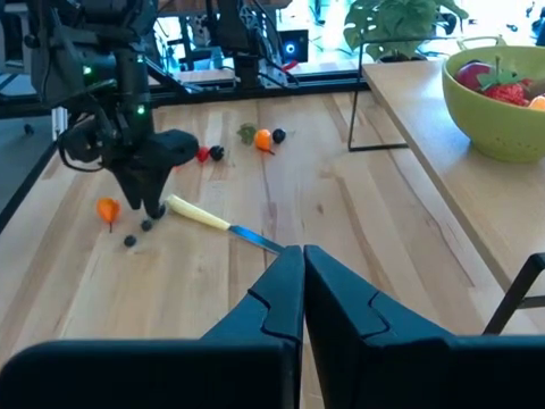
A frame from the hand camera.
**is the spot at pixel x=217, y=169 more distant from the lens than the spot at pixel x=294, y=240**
Yes

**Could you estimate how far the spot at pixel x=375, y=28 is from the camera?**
Close to 0.630 m.

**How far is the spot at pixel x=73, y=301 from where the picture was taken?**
About 0.414 m.

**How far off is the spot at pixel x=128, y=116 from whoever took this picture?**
0.418 m, roughly.

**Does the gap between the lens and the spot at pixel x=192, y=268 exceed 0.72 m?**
No

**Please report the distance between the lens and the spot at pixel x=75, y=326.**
Its depth is about 0.390 m.

